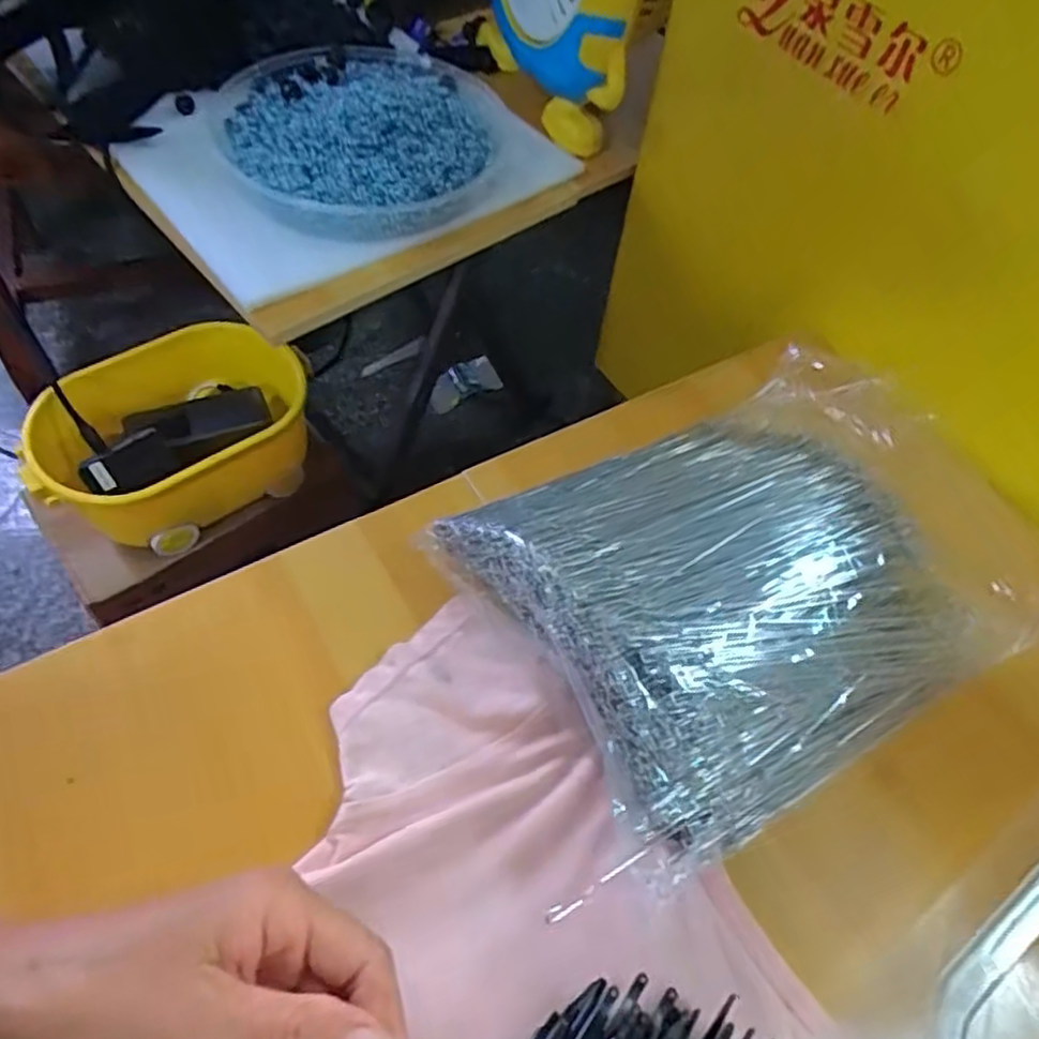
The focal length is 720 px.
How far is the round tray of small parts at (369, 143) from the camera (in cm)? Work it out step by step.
Endpoints: (216, 141), (497, 141)
Physical span ≈ 22.7 cm
Span in the image = 497 − 216 = 281 px
Distance from the camera = focal length × physical span / span in the image = 720 × 22.7 / 281 = 58.2 cm
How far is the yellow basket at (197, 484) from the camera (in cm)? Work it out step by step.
Endpoints: (20, 437), (307, 437)
Physical span ≈ 26.9 cm
Span in the image = 307 − 20 = 287 px
Distance from the camera = focal length × physical span / span in the image = 720 × 26.9 / 287 = 67.5 cm
